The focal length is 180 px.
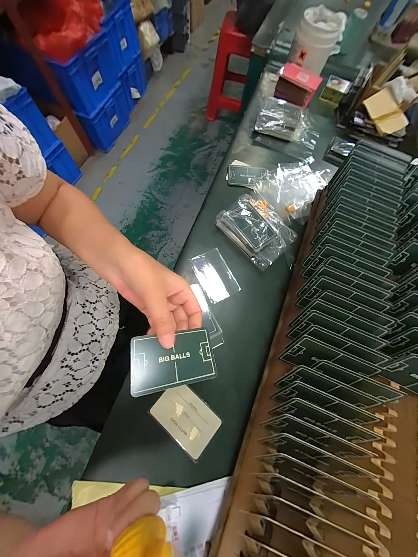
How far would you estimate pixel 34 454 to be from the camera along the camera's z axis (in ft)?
2.424

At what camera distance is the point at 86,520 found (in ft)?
0.488

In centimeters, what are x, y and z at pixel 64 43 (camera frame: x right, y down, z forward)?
(-69.4, -113.3, 85.2)

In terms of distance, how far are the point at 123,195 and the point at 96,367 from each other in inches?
48.49

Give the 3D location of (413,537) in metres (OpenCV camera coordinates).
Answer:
(0.197, 0.251, 0.171)

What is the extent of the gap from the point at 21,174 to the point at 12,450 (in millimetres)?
1176

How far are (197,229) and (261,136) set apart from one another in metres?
0.291

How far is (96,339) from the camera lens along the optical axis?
32.7 cm

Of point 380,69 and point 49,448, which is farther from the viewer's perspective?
point 49,448

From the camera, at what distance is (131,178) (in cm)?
126.9

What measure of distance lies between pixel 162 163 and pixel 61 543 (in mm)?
1627

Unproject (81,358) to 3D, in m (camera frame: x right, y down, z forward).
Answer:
(-0.223, 0.141, 0.311)

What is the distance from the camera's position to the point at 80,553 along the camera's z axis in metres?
0.136

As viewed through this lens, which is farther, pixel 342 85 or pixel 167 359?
pixel 342 85

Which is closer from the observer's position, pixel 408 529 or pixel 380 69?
pixel 408 529

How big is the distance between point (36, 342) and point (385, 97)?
0.797 m

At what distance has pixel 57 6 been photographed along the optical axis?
828 mm

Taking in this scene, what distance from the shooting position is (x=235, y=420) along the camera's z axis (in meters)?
0.242

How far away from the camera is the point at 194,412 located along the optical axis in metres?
0.241

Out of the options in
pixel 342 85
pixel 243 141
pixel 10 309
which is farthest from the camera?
pixel 342 85

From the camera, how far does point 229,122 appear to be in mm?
1470

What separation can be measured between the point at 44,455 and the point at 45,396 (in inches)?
32.64

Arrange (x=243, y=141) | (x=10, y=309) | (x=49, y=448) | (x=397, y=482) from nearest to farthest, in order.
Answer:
(x=10, y=309) < (x=397, y=482) < (x=243, y=141) < (x=49, y=448)
